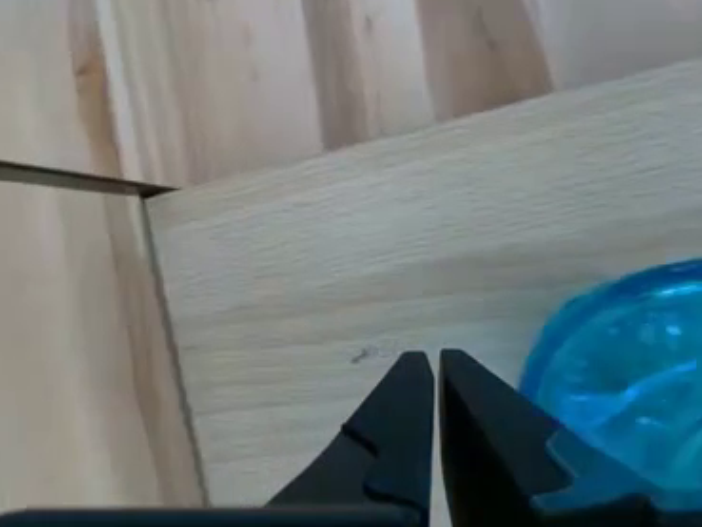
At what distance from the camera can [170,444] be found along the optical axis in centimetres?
26.3

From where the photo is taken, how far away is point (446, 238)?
18.9 cm

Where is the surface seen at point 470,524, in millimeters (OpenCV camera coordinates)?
(15, 33, 78)

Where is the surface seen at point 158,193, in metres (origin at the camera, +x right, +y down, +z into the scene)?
(-0.065, -0.024, 0.214)

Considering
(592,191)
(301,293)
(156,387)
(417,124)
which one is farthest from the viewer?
(156,387)

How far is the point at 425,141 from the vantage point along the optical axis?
0.625 feet

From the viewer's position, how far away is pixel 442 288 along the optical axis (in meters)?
0.19

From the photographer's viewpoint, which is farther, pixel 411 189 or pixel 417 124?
pixel 417 124

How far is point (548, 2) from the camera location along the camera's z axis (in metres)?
0.22

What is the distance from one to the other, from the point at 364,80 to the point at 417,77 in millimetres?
21

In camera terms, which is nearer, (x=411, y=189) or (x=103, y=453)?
(x=411, y=189)

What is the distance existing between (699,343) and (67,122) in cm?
25.3

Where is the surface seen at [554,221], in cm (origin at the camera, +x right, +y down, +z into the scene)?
(6.1, -1.2, 18.1)

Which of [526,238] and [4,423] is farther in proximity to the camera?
[4,423]

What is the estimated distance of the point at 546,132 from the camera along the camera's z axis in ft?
0.60

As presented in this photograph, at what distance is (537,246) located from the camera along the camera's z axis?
0.18m

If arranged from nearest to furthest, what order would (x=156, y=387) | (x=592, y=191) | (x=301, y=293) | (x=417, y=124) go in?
1. (x=592, y=191)
2. (x=301, y=293)
3. (x=417, y=124)
4. (x=156, y=387)

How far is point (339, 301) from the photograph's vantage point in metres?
0.20

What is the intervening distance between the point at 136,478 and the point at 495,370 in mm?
170

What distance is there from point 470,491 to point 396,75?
7.40 inches

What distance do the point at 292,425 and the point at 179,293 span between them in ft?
0.19

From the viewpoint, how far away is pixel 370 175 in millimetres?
194
